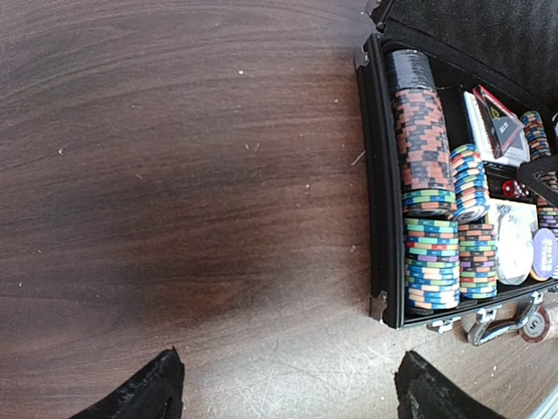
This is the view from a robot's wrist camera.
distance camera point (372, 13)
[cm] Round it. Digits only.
18
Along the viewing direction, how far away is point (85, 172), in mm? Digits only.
147
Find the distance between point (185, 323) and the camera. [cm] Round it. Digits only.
15
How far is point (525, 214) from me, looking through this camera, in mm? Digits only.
208
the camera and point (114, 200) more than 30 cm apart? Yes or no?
No
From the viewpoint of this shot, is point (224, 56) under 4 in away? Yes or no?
No
